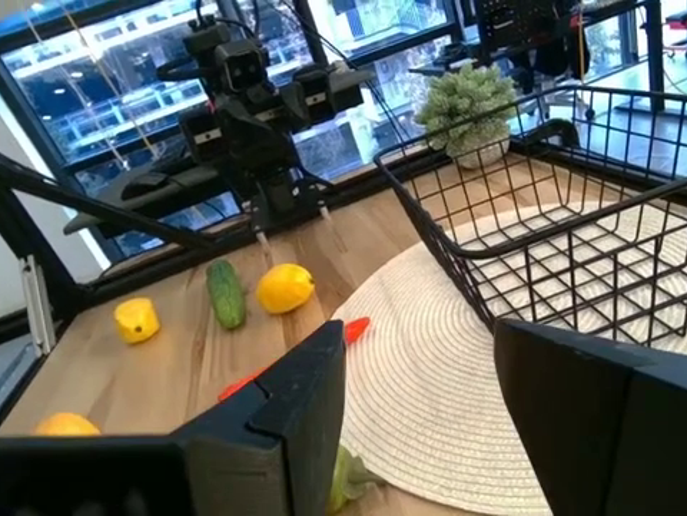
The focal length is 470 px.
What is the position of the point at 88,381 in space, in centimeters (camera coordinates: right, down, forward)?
(-28.1, 13.7, 53.2)

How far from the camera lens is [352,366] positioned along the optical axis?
1.294 feet

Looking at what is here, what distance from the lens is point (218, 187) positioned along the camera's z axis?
109.1 centimetres

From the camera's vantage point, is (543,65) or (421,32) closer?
(543,65)

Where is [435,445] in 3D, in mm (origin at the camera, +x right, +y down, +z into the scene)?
(60, 120, 294)

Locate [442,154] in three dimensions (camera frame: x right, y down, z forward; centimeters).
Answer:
(16.8, -17.4, 77.0)

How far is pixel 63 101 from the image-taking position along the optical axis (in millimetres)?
2944

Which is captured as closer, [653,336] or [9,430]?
[653,336]

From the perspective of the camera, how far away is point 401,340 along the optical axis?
400 millimetres

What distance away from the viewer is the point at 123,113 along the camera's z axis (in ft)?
10.02

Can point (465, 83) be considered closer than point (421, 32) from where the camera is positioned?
Yes

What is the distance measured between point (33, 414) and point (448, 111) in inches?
24.59

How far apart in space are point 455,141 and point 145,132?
2.94 metres

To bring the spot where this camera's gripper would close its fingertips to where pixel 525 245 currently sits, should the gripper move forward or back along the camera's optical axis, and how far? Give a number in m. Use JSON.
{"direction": "forward", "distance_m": 0.117}

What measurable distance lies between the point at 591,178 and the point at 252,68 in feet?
1.43

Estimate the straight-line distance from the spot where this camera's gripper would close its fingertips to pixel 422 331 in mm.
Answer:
299

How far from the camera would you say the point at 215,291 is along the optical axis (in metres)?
0.57

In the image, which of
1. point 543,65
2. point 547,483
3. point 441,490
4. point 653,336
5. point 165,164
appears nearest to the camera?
point 547,483

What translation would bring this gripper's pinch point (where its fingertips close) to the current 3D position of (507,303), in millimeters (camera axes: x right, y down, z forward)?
(123, 20, 284)

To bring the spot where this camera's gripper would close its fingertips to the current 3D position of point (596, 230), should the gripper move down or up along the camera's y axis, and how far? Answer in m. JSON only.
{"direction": "up", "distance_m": 0.047}

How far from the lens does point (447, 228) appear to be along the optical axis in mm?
563

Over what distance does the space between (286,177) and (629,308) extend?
537 millimetres

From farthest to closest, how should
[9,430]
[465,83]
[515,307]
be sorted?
[465,83] > [9,430] > [515,307]

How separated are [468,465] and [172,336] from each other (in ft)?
1.33

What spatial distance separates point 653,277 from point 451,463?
0.605ft

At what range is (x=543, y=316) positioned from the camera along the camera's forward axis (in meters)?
0.36

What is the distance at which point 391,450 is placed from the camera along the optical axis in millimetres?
302
